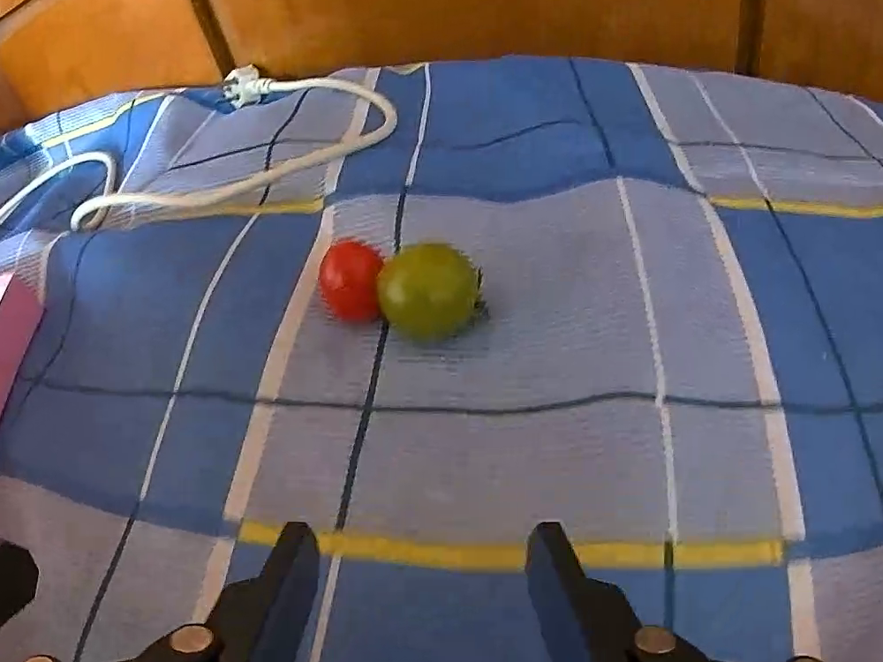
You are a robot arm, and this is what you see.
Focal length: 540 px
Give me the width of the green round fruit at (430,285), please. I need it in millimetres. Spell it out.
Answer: Thirty-four millimetres.
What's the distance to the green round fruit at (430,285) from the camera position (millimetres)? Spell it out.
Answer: One hundred seventy-three millimetres.
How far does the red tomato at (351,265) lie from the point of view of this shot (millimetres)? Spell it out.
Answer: One hundred eighty-six millimetres.
